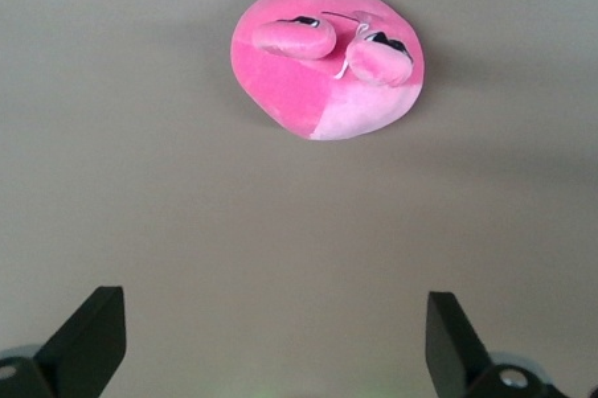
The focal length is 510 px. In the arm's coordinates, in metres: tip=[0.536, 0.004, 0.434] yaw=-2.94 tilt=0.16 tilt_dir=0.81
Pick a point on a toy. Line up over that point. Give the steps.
Toy: at (326, 57)
Going straight down, the gripper lands at: (343, 134)
Gap right in the picture: about -0.009 m
Gap up in the picture: about 0.073 m
Picture right, in the arm's axes = (cos(yaw), sin(yaw)) = (cos(-2.94), sin(-2.94)) = (-0.980, -0.200)
Picture up, in the arm's axes = (-sin(yaw), cos(yaw)) = (0.200, -0.980)
Move = gap right * picture right + gap up * picture up = -0.009 * (-0.980, -0.200) + 0.073 * (0.200, -0.980) = (0.023, -0.070) m
Target = tip + move = (0.536, 0.004) + (0.023, -0.070) = (0.559, -0.066) m
Distance to move = sqrt(0.023^2 + (-0.070)^2) = 0.074 m
Lined up before the move (within 0.02 m)? 0.074 >= 0.02, so no
